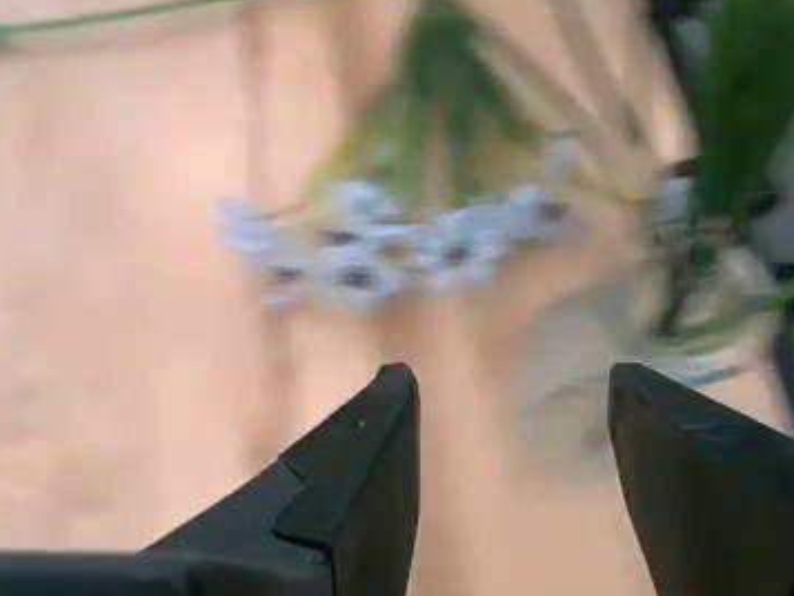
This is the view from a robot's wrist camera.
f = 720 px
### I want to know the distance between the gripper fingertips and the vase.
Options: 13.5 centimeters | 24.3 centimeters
24.3 centimeters

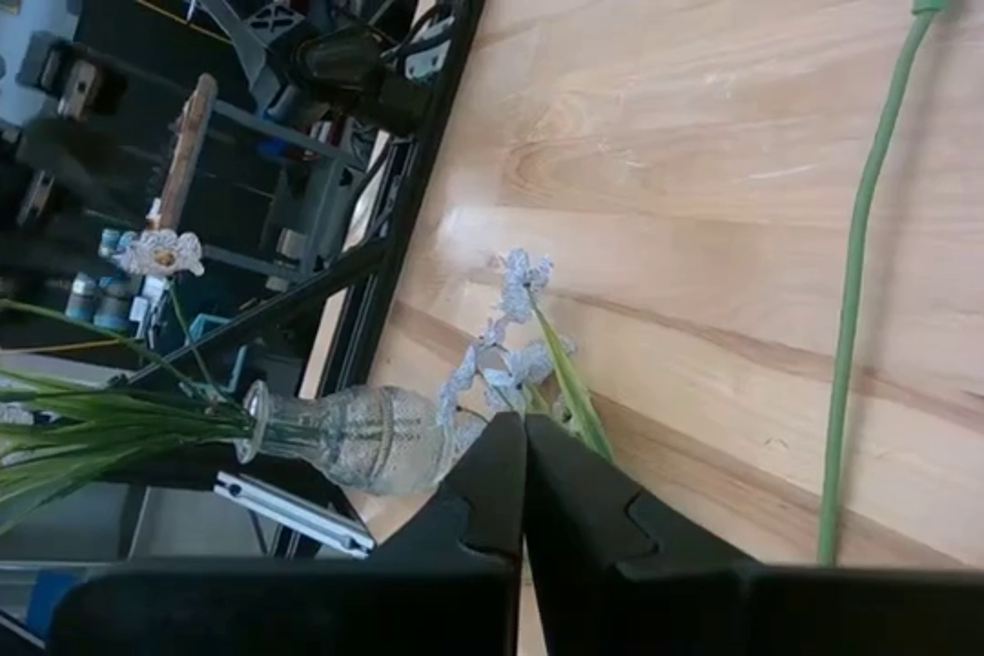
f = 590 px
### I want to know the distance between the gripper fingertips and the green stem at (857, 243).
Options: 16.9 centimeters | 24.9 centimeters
16.9 centimeters

